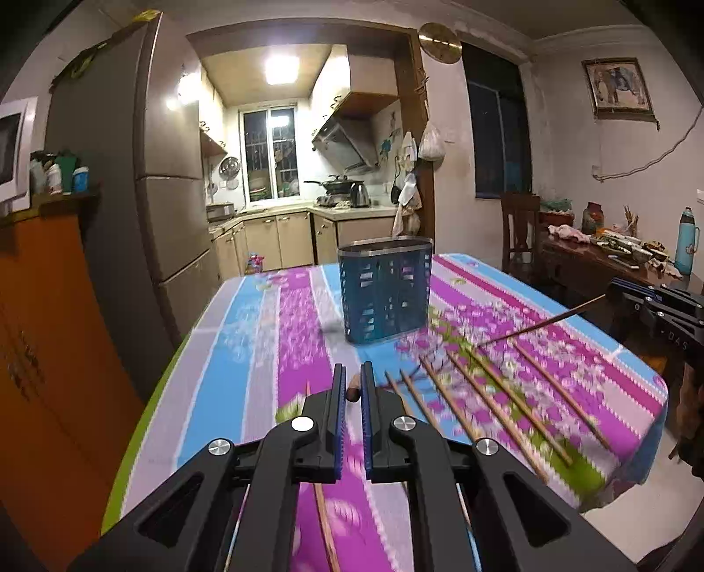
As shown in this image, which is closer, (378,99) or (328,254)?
(378,99)

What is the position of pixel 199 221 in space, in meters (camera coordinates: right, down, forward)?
(-0.693, -0.357, 1.067)

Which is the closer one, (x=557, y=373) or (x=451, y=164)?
(x=557, y=373)

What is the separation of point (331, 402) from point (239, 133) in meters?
3.853

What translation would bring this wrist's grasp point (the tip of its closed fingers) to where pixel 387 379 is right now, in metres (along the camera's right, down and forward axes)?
(0.047, 0.068, 0.205)

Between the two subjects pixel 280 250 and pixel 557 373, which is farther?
pixel 280 250

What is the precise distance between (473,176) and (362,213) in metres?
0.834

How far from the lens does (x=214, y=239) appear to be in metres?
1.578

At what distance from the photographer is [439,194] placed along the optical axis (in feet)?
5.131

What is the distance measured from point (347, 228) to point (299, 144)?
2267 mm

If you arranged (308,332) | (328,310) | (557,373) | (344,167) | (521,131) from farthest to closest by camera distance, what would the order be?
(344,167) > (521,131) > (328,310) > (308,332) > (557,373)

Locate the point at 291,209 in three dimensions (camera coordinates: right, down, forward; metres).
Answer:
(-0.703, -1.056, 2.997)

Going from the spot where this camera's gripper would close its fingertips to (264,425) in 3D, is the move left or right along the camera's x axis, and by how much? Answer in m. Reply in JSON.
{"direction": "left", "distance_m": 0.097}

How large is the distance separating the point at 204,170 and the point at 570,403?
375.7 centimetres

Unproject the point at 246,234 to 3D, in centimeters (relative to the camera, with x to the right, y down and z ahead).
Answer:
(-122.8, -77.1, 295.6)

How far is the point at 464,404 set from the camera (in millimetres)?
280

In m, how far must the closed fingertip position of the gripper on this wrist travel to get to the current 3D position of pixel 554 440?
0.257

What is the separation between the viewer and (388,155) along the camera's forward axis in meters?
2.017

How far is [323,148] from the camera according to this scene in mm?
3054

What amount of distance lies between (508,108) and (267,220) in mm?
2801

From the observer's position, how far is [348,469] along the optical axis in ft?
0.718

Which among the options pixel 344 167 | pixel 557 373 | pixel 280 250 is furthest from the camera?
pixel 280 250

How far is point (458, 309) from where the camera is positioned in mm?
500

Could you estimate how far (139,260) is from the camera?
678 mm

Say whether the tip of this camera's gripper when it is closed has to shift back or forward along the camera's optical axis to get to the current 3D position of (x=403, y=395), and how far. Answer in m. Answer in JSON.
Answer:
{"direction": "forward", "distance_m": 0.176}

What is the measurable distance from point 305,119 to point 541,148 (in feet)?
9.537

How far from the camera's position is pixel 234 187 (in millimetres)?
3073
